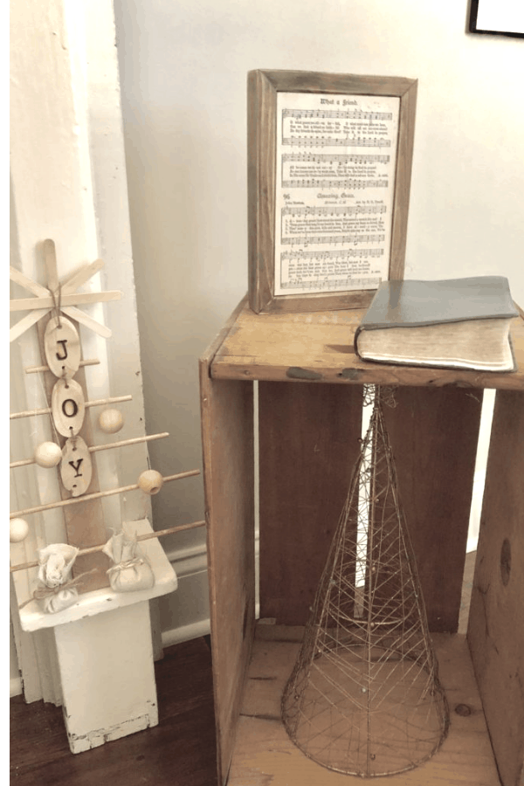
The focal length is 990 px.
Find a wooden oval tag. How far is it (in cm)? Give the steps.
Pixel: (62, 348)
Edges: (56, 317), (66, 378)
Span in pixels = √((66 - 56)² + (378 - 317)²) = 62 px
Physical span ≈ 6.9 cm
Distance from the camera = focal length × physical span / span in pixels = 990 × 6.9 / 62 = 110.2 cm
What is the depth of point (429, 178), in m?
1.360
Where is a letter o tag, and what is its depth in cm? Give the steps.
Pixel: (67, 407)
Edges: (66, 379), (69, 436)
Span in pixels = √((69 - 66)² + (436 - 379)²) = 57 px
Physical span ≈ 6.4 cm
Distance from the camera = focal length × physical span / span in pixels = 990 × 6.4 / 57 = 111.2 cm
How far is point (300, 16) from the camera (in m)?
1.207
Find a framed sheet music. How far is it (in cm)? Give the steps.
Pixel: (327, 186)
Edges: (313, 310), (339, 74)
Span in pixels = √((339 - 313)² + (310 - 74)²) = 237 px
Physical span ≈ 26.2 cm
Distance from the camera = focal length × physical span / span in pixels = 990 × 26.2 / 237 = 109.4 cm
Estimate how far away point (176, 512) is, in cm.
135.4
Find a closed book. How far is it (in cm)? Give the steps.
Pixel: (440, 323)
Edges: (358, 327), (517, 314)
Span in pixels = √((517 - 358)² + (327 - 314)²) = 160 px
Physical span ≈ 15.3 cm
Distance from the camera = focal length × physical span / span in pixels = 990 × 15.3 / 160 = 94.7 cm
